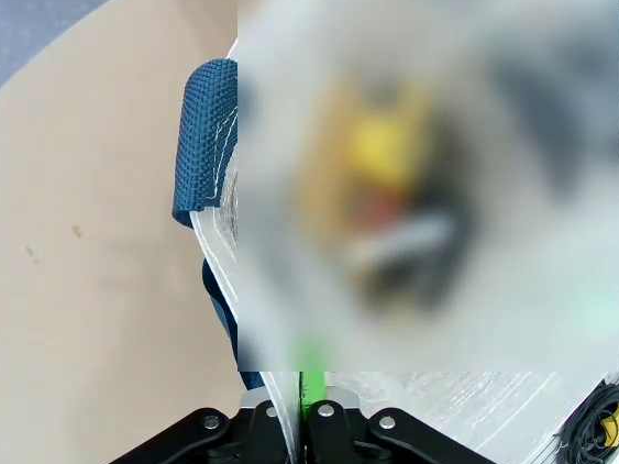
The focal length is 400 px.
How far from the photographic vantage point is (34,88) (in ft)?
1.06

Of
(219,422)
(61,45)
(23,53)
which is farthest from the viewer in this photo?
(23,53)

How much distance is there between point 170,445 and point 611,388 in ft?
2.59

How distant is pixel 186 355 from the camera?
35.8cm

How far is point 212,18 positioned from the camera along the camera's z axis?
359mm

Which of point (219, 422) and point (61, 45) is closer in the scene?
point (219, 422)

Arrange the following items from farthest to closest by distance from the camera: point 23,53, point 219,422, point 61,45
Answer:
point 23,53 > point 61,45 > point 219,422

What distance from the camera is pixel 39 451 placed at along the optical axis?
0.32 m

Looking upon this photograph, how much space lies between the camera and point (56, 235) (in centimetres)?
33.2

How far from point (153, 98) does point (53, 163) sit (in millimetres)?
119

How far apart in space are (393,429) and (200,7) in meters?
0.41

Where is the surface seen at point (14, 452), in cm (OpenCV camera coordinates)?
(-33.9, 24.9, 31.4)

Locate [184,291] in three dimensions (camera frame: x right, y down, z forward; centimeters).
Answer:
(-11.7, 5.6, 35.8)

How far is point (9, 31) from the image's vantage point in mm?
1056

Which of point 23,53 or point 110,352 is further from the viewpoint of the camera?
point 23,53

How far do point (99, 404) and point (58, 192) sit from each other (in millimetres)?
215

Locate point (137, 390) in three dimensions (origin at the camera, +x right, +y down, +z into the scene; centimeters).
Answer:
(-17.0, 15.6, 34.8)

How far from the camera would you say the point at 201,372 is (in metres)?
0.36

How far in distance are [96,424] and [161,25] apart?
0.41m

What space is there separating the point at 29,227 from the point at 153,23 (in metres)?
0.24

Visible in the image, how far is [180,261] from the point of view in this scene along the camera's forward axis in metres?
0.36

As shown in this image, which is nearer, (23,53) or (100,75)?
(100,75)

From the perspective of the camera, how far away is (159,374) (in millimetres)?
353
